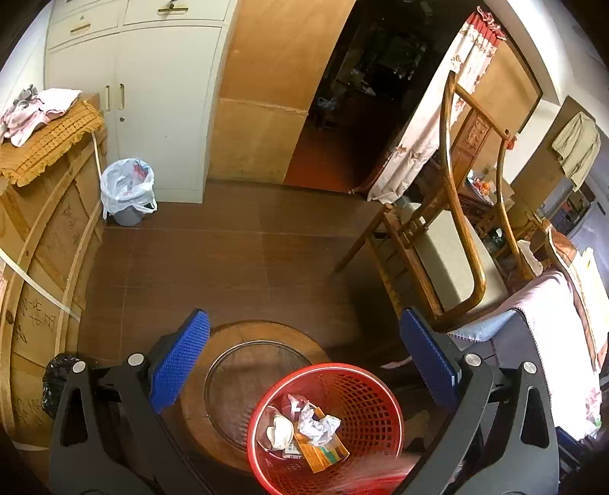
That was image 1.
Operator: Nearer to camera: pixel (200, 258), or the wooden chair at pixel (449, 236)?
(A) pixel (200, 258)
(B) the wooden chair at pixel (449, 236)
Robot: B
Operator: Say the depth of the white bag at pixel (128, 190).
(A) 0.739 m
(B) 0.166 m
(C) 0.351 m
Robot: A
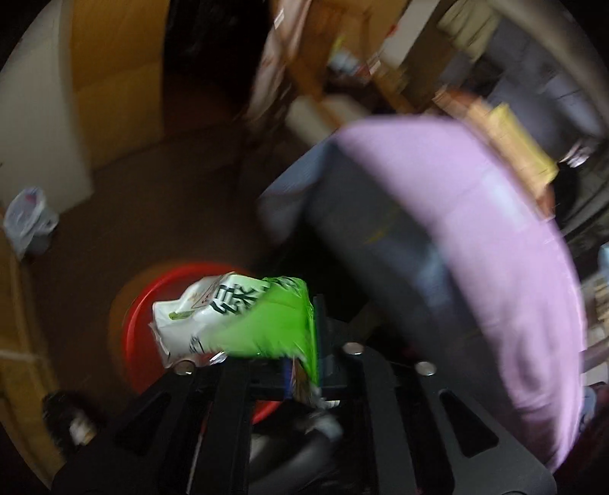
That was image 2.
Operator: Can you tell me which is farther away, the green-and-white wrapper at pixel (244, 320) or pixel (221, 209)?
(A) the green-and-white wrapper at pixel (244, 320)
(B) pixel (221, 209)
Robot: B
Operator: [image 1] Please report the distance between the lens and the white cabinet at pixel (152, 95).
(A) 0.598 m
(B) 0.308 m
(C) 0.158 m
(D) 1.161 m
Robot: A
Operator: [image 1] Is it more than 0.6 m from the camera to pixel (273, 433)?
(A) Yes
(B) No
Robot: B
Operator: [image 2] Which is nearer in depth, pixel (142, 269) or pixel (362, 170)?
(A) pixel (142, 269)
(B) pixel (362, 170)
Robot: B
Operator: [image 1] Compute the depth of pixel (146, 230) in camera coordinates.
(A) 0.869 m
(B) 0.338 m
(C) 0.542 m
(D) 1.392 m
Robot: A
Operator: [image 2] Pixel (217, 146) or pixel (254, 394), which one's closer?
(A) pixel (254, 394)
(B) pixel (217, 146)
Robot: A
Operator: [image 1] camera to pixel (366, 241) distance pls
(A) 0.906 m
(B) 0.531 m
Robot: A
